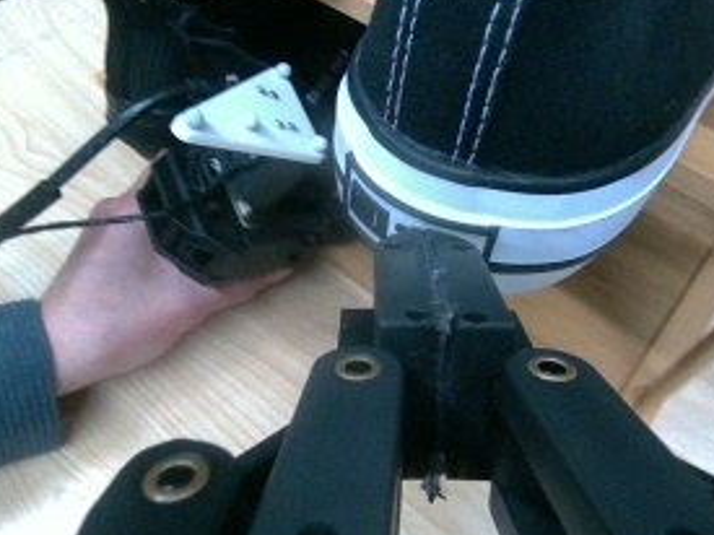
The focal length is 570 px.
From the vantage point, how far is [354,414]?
0.216 feet

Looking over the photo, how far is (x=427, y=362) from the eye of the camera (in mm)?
83

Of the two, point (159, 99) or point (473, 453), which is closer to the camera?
point (473, 453)

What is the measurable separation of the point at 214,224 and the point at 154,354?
84 mm

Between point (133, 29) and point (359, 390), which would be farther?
point (133, 29)

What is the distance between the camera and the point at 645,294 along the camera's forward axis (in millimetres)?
346

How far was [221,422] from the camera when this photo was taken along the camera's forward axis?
30.6cm

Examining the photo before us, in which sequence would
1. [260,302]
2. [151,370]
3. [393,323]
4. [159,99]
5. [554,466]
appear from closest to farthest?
[554,466], [393,323], [159,99], [151,370], [260,302]

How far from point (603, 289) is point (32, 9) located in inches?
21.49

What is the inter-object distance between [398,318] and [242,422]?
0.24m

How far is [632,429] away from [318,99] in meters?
0.30

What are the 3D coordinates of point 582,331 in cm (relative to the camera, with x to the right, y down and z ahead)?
(13.4, 3.8, 33.2)

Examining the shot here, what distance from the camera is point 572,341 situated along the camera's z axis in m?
0.33

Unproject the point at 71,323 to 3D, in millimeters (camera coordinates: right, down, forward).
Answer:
(-134, 26, 266)

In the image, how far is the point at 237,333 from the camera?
336 mm

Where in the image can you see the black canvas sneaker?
[543,61]

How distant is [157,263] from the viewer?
28.0 centimetres

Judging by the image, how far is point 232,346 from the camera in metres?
0.33
